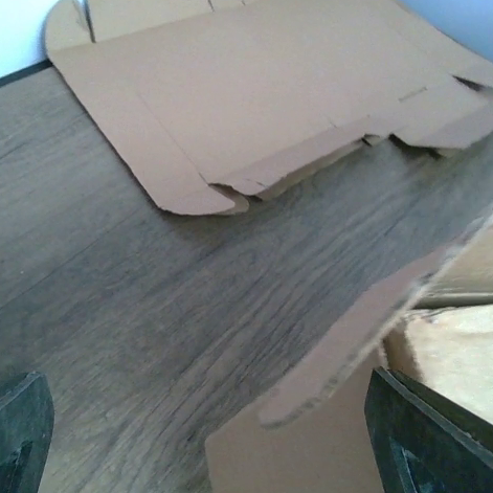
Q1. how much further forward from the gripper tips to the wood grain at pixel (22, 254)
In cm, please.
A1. Approximately 24.4 cm.

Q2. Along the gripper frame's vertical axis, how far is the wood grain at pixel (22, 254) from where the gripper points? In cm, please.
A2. 8.2 cm down.

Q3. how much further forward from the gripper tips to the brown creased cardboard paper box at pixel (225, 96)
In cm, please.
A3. Approximately 44.4 cm.

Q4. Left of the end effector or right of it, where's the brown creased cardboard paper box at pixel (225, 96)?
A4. Right.

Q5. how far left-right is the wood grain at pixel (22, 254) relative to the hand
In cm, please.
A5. 16.0 cm to the left.

